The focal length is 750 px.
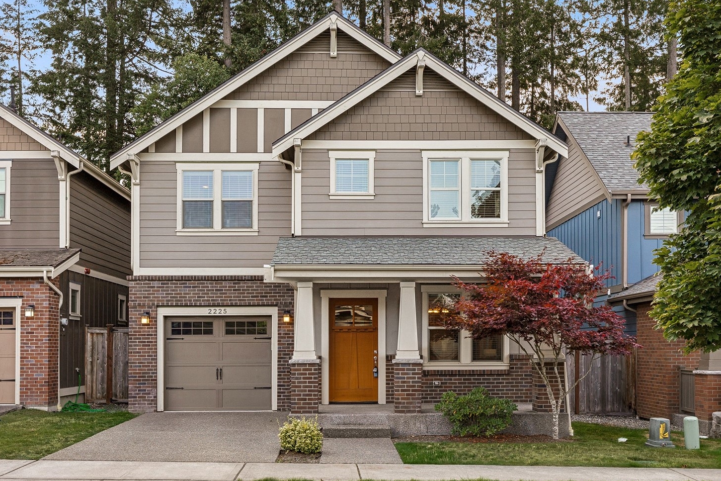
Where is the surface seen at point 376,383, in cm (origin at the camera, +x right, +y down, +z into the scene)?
(34, 302, 1581)

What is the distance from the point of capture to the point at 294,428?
11.6 meters

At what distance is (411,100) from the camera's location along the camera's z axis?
16.1 metres

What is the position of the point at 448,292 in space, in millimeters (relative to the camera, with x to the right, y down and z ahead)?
(1852, 1098, 15759)

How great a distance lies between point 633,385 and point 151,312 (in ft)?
36.7

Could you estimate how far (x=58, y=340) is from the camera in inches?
653

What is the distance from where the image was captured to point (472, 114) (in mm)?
16069

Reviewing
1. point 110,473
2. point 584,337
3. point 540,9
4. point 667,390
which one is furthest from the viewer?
point 540,9

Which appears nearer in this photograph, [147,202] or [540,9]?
[147,202]

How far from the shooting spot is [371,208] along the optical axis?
16.0 metres

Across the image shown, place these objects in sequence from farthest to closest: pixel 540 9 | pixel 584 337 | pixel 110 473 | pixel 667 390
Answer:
pixel 540 9, pixel 667 390, pixel 584 337, pixel 110 473

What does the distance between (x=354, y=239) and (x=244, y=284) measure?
2.81 meters

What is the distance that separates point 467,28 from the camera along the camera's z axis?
33316 mm

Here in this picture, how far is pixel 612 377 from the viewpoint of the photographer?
696 inches

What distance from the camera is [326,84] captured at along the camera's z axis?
17.8 m

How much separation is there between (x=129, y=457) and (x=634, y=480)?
7.25 metres

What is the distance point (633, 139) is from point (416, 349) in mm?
11274

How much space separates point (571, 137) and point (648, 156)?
41.4 ft

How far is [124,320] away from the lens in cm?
2204

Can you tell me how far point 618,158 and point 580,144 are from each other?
1264 millimetres

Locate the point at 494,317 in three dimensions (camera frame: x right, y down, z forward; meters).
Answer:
(2.27, 1.30, 12.69)

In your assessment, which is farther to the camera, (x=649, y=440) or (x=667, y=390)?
(x=667, y=390)

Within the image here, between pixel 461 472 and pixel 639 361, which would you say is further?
pixel 639 361
